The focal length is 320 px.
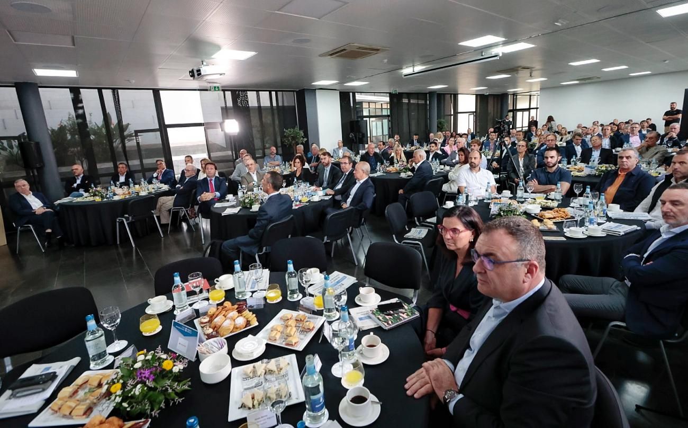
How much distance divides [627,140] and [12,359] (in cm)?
1586

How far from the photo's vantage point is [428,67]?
954cm

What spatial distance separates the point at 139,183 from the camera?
9.21 m

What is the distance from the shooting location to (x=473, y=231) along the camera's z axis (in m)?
2.23

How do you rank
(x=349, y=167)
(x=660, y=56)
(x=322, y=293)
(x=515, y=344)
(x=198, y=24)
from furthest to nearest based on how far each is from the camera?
(x=660, y=56) → (x=349, y=167) → (x=198, y=24) → (x=322, y=293) → (x=515, y=344)

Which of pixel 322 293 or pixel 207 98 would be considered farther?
pixel 207 98

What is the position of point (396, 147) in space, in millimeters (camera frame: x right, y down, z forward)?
(1563, -1992, 9719)

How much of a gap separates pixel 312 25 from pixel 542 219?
14.1 feet

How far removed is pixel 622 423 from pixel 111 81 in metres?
10.9

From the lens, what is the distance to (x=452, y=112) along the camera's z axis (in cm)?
1986

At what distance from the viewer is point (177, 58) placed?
6410mm

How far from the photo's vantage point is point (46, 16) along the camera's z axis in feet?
12.9

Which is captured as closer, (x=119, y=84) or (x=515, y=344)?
(x=515, y=344)

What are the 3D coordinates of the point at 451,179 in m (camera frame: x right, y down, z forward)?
(2.08, -0.67, 6.30)

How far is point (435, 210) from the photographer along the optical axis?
17.5 ft

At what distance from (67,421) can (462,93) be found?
21.3m

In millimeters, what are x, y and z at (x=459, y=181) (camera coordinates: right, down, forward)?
(1978, -550, 5570)

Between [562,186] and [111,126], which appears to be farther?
[111,126]

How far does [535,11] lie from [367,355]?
5.87 meters

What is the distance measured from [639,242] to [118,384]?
404 cm

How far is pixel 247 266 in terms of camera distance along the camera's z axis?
15.2 feet

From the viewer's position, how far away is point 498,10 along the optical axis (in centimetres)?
490

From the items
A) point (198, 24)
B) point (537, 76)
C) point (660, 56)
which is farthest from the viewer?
point (537, 76)
